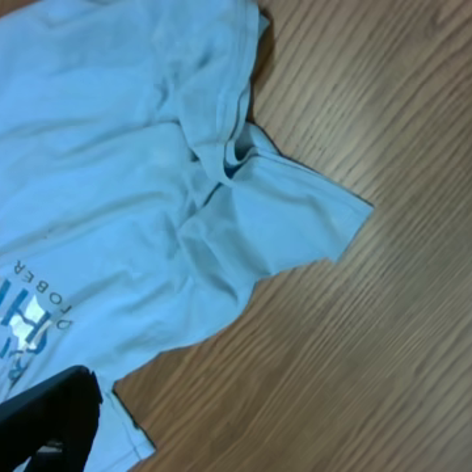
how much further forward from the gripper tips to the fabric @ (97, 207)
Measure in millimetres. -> 303 mm along the approach axis.
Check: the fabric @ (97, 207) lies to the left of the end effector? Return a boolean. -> true
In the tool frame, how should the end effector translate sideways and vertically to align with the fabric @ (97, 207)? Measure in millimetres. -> Shift 191 mm left and 73 mm down.
